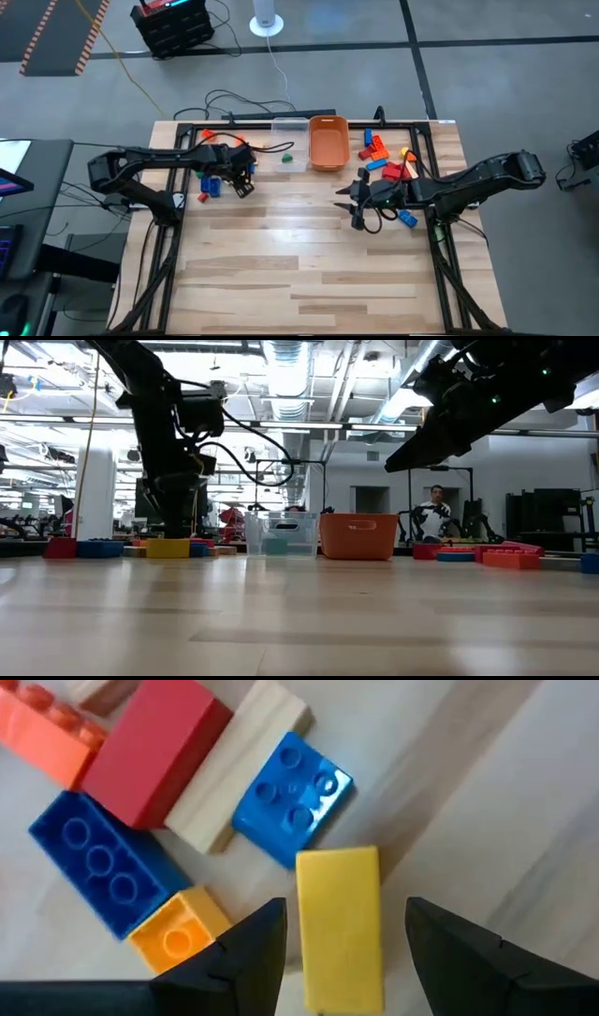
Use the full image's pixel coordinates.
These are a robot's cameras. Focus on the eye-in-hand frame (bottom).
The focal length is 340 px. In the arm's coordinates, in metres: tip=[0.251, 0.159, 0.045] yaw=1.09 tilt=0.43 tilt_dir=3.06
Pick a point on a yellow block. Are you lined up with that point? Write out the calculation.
Yellow block: pixel (336, 925)
Spot straight below the gripper: (348, 910)
Error right in the picture ≈ -0.004 m
Error up in the picture ≈ -0.005 m
Picture right, in the arm's axes = (cos(yaw), sin(yaw)) = (cos(1.09), sin(1.09)) = (0.462, 0.887)
Picture up, in the arm's axes = (-sin(yaw), cos(yaw)) = (-0.887, 0.462)
Move = error right × picture right + error up × picture up = -0.004 × (0.462, 0.887) + (-0.005) × (-0.887, 0.462) = (0.003, -0.006) m
Target = tip + move = (0.251, 0.159) + (0.003, -0.006) = (0.254, 0.153) m
Length of the move = √(0.003² + (-0.006)²) = 0.007 m
Lined up (within 0.02 m)? 0.007 < 0.02, so yes
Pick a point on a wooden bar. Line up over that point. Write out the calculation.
Wooden bar: pixel (239, 764)
Spot straight below the gripper: (348, 910)
Error right in the picture ≈ -0.045 m
Error up in the picture ≈ 0.058 m
Picture right, in the arm's axes = (cos(yaw), sin(yaw)) = (cos(1.09), sin(1.09)) = (0.462, 0.887)
Picture up, in the arm's axes = (-sin(yaw), cos(yaw)) = (-0.887, 0.462)
Move = error right × picture right + error up × picture up = -0.045 × (0.462, 0.887) + 0.058 × (-0.887, 0.462) = (-0.072, -0.013) m
Target = tip + move = (0.251, 0.159) + (-0.072, -0.013) = (0.179, 0.146) m
Length of the move = √((-0.072)² + (-0.013)²) = 0.073 m
Lined up to begin with (within 0.02 m)? 0.073 ≥ 0.02, so no
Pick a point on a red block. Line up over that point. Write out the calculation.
Red block: pixel (156, 742)
Spot straight below the gripper: (348, 910)
Error right in the picture ≈ -0.072 m
Error up in the picture ≈ 0.064 m
Picture right, in the arm's axes = (cos(yaw), sin(yaw)) = (cos(1.09), sin(1.09)) = (0.462, 0.887)
Picture up, in the arm's axes = (-sin(yaw), cos(yaw)) = (-0.887, 0.462)
Move = error right × picture right + error up × picture up = -0.072 × (0.462, 0.887) + 0.064 × (-0.887, 0.462) = (-0.090, -0.034) m
Target = tip + move = (0.251, 0.159) + (-0.090, -0.034) = (0.161, 0.125) m
Length of the move = √((-0.090)² + (-0.034)²) = 0.096 m
Lined up to begin with (within 0.02 m)? 0.096 ≥ 0.02, so no
